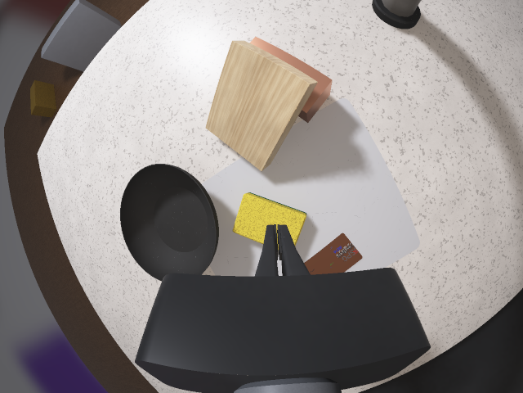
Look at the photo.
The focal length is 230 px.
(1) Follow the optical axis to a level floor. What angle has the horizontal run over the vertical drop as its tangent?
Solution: about 14 deg
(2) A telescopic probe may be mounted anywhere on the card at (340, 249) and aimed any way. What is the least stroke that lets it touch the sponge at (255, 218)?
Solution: about 2.9 centimeters
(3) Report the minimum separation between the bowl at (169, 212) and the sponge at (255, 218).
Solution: about 2.1 centimeters
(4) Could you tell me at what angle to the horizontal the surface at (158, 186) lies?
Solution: about 38 deg
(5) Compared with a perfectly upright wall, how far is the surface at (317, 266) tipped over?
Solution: about 90 deg
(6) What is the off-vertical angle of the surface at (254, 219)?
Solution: about 90 deg
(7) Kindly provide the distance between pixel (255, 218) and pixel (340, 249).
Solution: about 13.9 centimeters
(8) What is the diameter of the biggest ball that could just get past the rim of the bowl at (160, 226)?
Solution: about 19.4 centimeters
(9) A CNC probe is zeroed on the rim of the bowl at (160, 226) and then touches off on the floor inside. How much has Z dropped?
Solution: about 5.3 centimeters
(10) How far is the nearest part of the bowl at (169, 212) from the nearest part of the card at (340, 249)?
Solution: about 13.4 centimeters
